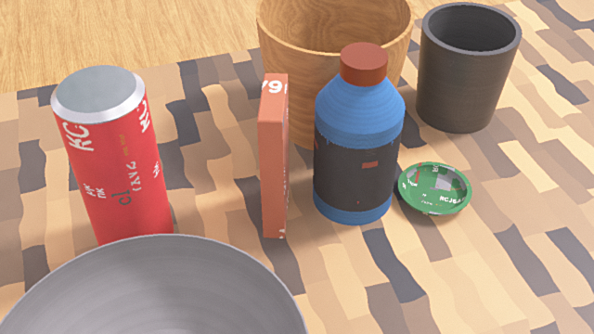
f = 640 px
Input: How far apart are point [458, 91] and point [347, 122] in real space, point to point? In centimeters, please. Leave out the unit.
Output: 14.2
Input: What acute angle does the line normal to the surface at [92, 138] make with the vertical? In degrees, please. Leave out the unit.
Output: 90
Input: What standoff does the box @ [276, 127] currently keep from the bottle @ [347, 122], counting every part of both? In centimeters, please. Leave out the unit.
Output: 1.8
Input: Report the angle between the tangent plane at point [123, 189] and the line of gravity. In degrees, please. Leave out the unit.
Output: 0
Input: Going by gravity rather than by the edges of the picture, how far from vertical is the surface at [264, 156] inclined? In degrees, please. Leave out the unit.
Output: 0
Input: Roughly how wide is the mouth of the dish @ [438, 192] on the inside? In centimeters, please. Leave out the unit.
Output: 4.8
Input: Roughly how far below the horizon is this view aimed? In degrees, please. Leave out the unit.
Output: 44
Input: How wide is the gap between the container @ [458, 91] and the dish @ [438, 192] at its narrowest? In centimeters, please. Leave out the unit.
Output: 4.9
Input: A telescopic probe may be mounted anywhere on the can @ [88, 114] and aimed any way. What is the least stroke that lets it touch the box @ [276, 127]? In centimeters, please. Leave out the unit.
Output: 6.4
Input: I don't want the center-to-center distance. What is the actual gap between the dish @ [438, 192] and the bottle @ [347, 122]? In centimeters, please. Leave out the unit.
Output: 0.4
